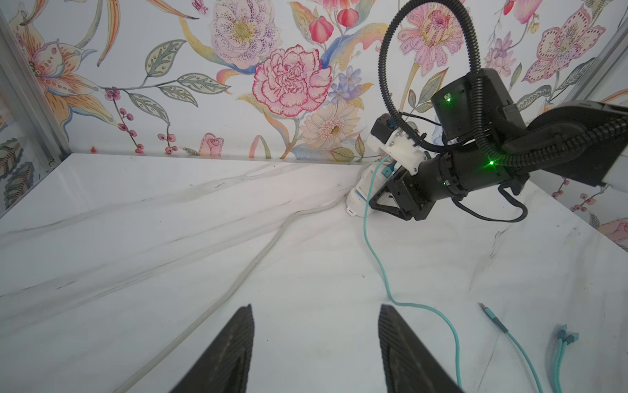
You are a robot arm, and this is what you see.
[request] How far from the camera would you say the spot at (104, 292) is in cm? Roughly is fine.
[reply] About 27 cm.
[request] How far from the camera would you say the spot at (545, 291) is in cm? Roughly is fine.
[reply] About 38 cm.
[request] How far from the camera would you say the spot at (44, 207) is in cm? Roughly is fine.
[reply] About 34 cm.
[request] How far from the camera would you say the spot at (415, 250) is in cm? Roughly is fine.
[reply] About 39 cm.
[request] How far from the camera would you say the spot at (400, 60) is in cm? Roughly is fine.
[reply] About 48 cm.
